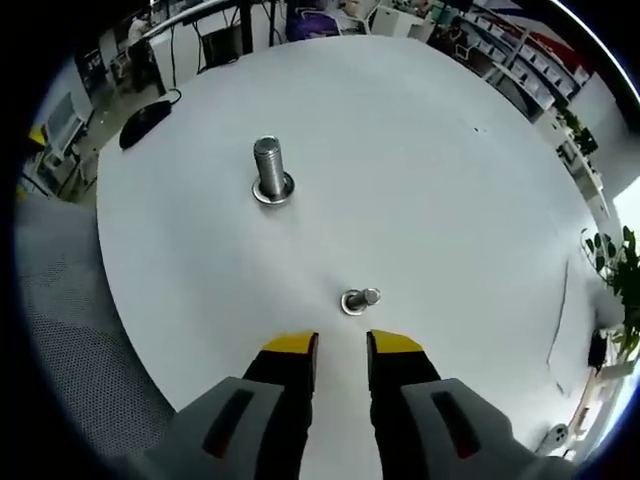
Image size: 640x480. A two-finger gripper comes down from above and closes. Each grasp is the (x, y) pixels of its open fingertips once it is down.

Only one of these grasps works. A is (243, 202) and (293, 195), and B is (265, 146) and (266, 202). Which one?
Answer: B

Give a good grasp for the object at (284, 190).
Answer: [[248, 171], [294, 169]]

